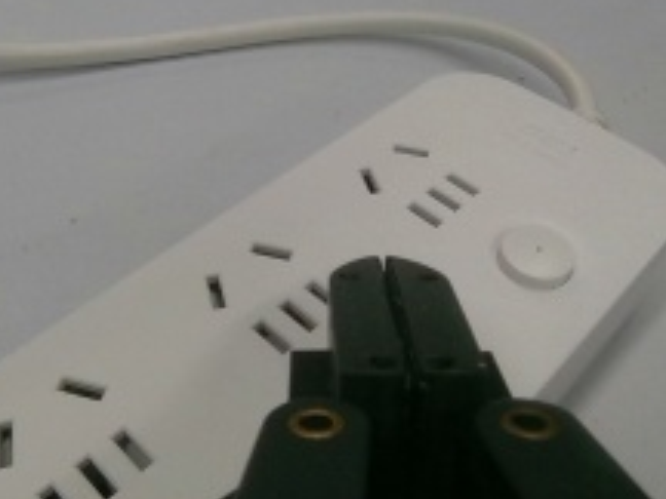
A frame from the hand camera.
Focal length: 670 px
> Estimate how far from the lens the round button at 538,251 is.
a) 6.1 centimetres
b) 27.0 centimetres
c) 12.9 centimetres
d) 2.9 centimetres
c
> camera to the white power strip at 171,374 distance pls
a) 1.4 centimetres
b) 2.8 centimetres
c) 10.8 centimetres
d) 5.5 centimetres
c
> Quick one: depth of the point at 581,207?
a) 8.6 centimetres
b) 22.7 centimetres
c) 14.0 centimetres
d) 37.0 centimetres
c
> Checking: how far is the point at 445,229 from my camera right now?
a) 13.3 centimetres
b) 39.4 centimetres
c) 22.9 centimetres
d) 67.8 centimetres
a
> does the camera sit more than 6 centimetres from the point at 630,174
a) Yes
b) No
a
